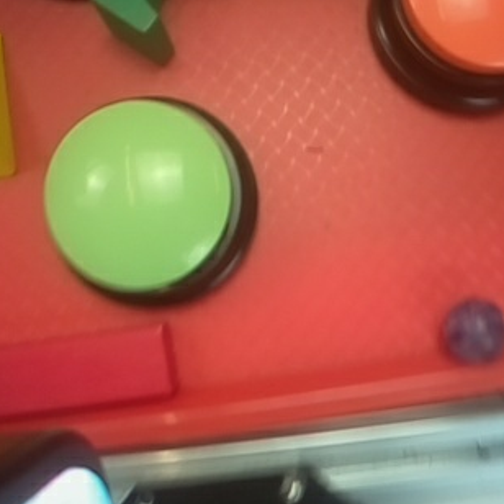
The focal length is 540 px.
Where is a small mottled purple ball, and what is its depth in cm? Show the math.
Pixel: (473, 326)
Edges: (477, 300), (477, 362)
Size in pixels = 362 - 300 = 62 px
True size ~ 2.6 cm
Distance from the camera = focal length * true size / size in pixels = 540 * 2.6 / 62 = 22.6 cm
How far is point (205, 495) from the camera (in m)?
0.210
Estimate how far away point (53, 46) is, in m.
0.236
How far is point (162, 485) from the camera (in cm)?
21.3
